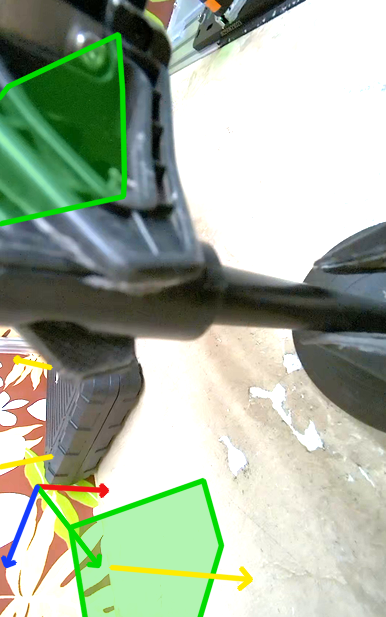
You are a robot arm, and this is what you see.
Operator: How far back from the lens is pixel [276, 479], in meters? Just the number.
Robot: 0.183
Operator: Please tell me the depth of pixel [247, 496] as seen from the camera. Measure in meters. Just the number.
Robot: 0.200
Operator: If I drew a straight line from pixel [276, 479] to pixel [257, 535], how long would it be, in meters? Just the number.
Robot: 0.047
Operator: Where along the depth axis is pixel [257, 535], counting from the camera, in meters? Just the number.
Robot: 0.189
